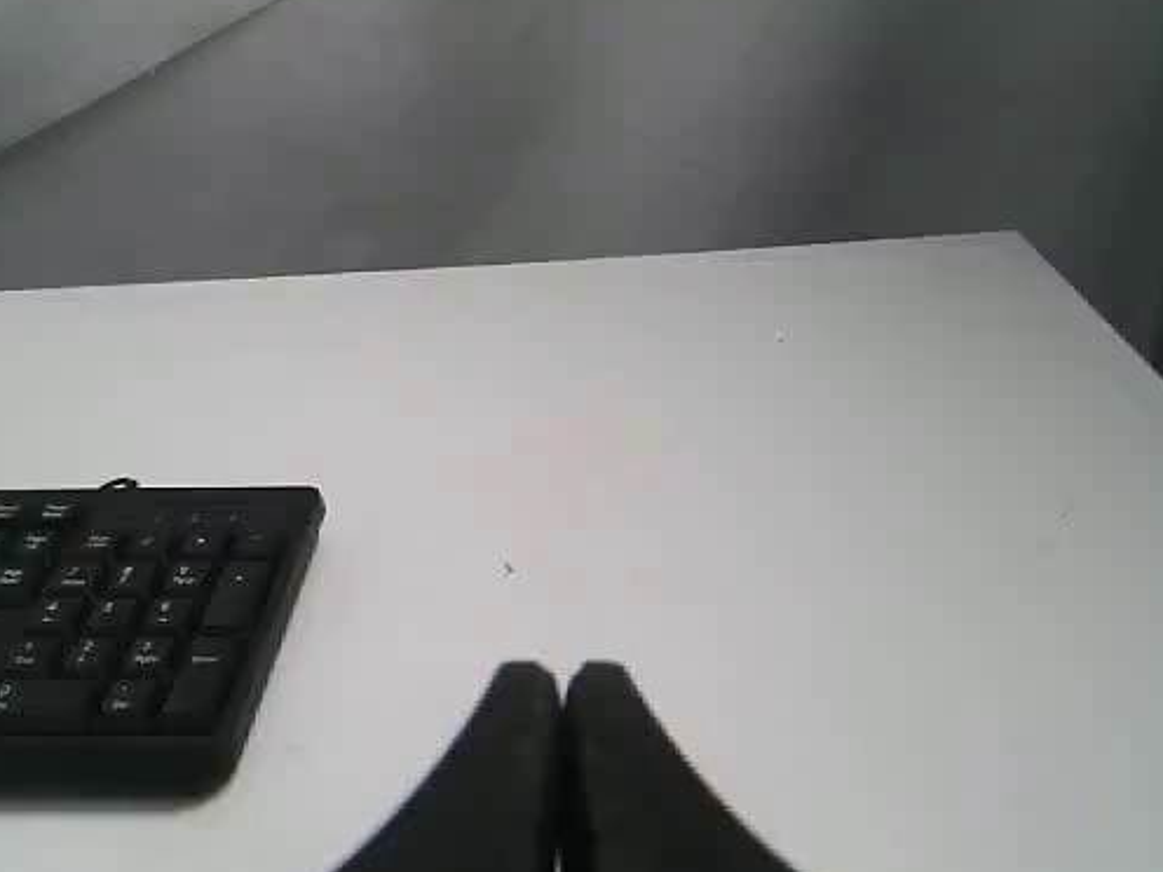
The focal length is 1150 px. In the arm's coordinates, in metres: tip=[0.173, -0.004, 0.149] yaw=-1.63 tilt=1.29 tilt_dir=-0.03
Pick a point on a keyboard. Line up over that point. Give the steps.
Keyboard: at (36, 636)
Going straight down, the gripper lands: below the picture
Gap right in the picture ≈ -0.172 m
Gap up in the picture ≈ 0.192 m
Picture right, in the arm's axes = (cos(yaw), sin(yaw)) = (cos(-1.63), sin(-1.63)) = (-0.059, -0.998)
Picture up, in the arm's axes = (-sin(yaw), cos(yaw)) = (0.998, -0.059)
Move = gap right · picture right + gap up · picture up = -0.172 · (-0.059, -0.998) + 0.192 · (0.998, -0.059) = (0.202, 0.160) m
Goal = tip + move = (0.173, -0.004) + (0.202, 0.160) = (0.375, 0.156) m
Length of the move = √(0.202² + 0.160²) = 0.258 m
Lined up already (within 0.02 m)? 0.258 ≥ 0.02, so no
